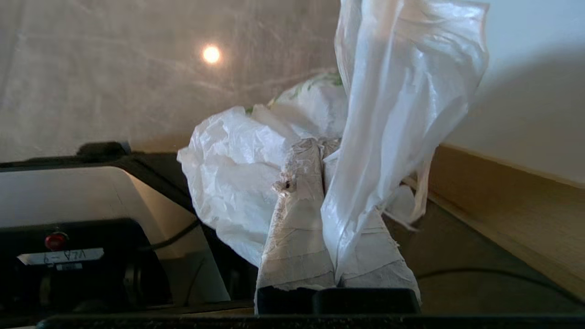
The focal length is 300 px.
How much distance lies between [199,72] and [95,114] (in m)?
0.254

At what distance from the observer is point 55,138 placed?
2.192 feet

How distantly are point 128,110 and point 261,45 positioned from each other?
0.342 meters

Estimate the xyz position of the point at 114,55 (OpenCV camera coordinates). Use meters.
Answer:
(-0.397, -0.244, 0.652)

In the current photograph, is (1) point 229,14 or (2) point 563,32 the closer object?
(2) point 563,32

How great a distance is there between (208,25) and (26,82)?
0.413m

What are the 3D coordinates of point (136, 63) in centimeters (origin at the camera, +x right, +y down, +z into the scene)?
(-35.0, -22.9, 66.1)

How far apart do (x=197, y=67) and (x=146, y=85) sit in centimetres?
12.1

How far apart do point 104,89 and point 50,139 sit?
16.7cm

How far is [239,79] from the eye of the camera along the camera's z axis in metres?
0.697

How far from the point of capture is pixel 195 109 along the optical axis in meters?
0.697

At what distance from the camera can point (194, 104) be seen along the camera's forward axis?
69.5cm

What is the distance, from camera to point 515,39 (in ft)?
1.403

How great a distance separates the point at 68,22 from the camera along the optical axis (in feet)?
2.060

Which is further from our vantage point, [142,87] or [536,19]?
[142,87]

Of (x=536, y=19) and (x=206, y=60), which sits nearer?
(x=536, y=19)

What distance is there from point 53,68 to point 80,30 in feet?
0.337

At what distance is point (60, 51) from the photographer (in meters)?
0.637

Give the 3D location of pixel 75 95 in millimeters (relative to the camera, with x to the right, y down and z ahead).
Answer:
(-487, -157, 657)

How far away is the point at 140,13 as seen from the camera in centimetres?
64.3

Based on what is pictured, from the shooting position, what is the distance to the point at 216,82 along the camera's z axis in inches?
27.24
